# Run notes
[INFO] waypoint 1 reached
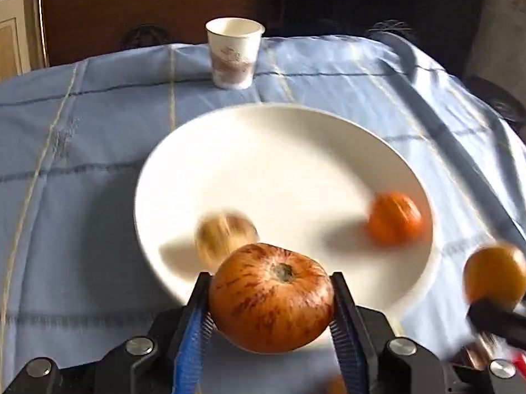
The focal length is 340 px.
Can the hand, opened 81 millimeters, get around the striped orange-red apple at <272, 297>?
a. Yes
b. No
a
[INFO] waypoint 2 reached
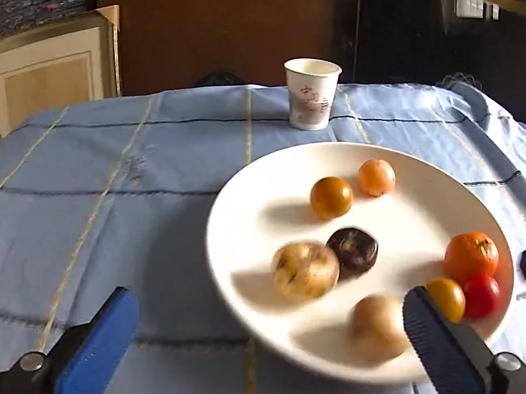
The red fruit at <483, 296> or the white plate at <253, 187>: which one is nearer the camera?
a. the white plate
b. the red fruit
b
